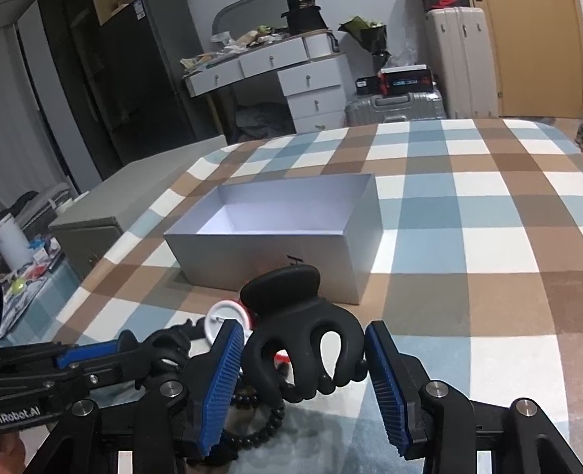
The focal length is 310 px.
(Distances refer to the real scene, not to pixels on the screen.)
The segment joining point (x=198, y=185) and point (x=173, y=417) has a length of 0.56 m.
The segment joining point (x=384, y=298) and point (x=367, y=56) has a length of 1.95 m.
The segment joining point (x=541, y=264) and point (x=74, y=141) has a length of 3.30 m.
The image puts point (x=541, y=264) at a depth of 0.19 m.
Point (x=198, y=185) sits 0.59 m from the camera.
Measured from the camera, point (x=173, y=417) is 0.07 m away.
